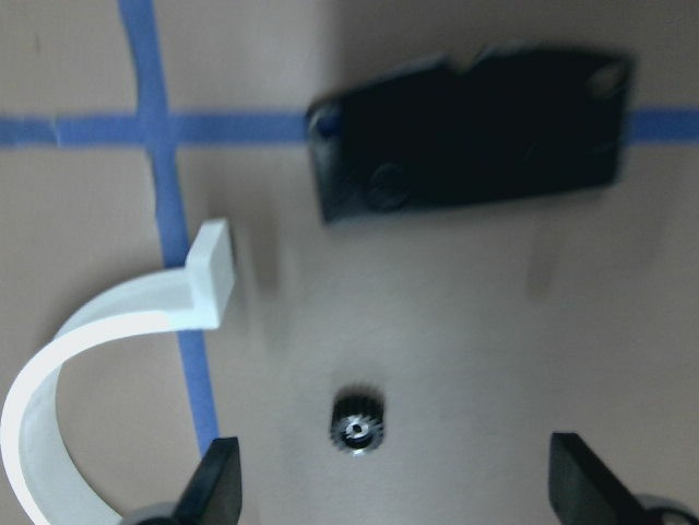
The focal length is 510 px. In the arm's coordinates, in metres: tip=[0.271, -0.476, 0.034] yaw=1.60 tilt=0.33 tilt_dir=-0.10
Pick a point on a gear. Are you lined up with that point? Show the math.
Gear: pixel (357, 412)
Where the gripper would land: (388, 369)
Offset right in the picture ≈ -0.012 m
Offset up in the picture ≈ -0.016 m
Picture right, in the arm's axes = (cos(yaw), sin(yaw)) = (cos(1.60), sin(1.60)) = (-0.029, 1.000)
Picture up, in the arm's axes = (-sin(yaw), cos(yaw)) = (-1.000, -0.029)
Move = offset right × picture right + offset up × picture up = -0.012 × (-0.029, 1.000) + (-0.016) × (-1.000, -0.029) = (0.016, -0.012) m
Target = tip + move = (0.271, -0.476) + (0.016, -0.012) = (0.287, -0.488) m
Length of the move = √(0.016² + (-0.012)²) = 0.02000 m
Lined up (within 0.02 m)? 0.02000 ≥ 0.02, so no
